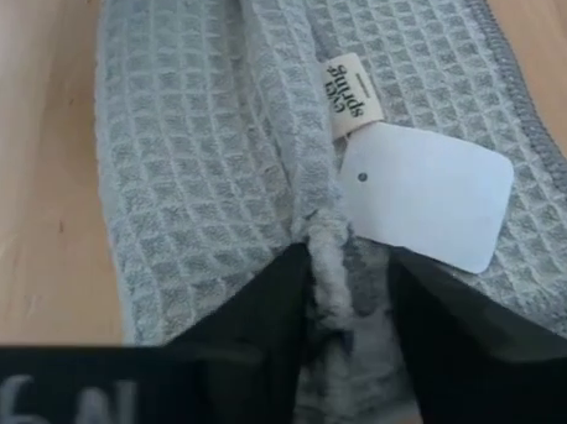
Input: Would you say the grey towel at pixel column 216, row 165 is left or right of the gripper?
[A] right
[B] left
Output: B
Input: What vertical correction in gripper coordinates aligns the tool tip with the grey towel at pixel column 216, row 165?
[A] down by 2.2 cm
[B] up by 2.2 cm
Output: B
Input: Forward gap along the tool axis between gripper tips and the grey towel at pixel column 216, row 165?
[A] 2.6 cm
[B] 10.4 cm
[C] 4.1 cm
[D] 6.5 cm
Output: A
